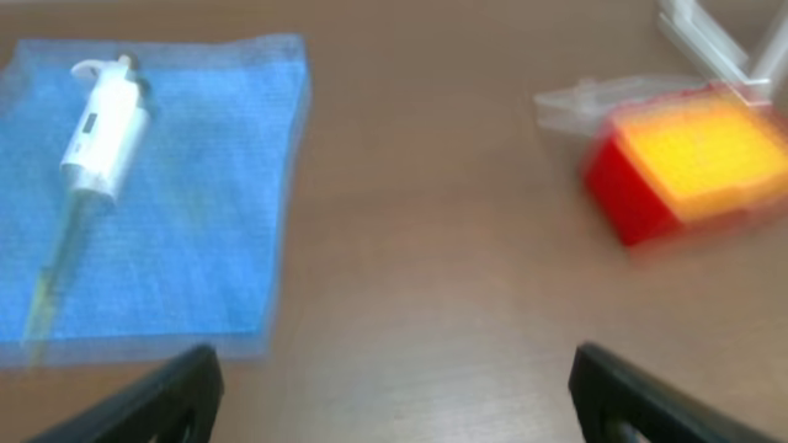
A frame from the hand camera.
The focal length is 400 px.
end effector to the cloth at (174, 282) axial: 149 millimeters
L/R offset from the gripper to the cloth: 158 millimeters left
